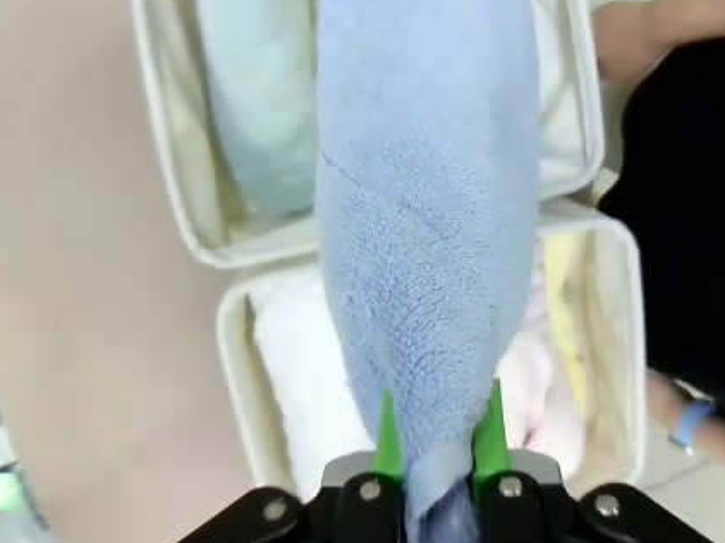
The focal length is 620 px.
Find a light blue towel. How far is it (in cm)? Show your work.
Position in the image: (426, 195)
Opposite edges: (321, 230), (532, 232)
Size in the image = sqrt((532 - 321)^2 + (232 - 230)^2) = 211 px
Actual size: about 5.2 cm
Depth = focal length * actual size / size in the image = 620 * 5.2 / 211 = 15.3 cm
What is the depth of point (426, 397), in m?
0.125
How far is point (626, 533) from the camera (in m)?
0.090
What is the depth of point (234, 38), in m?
0.327
